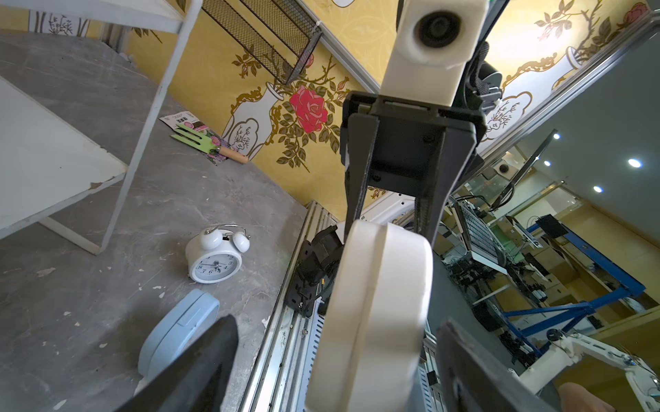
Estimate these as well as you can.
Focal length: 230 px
point (163, 248) distance from lens (centimetres): 39.7
point (179, 359) distance from viewpoint (centimetres): 6.9
true distance point (179, 359) to point (342, 36) (centimetres): 73.3
sensor-to-point (489, 360) distance (centimetres): 7.1
nearer the camera, point (91, 93) or point (342, 36): point (91, 93)
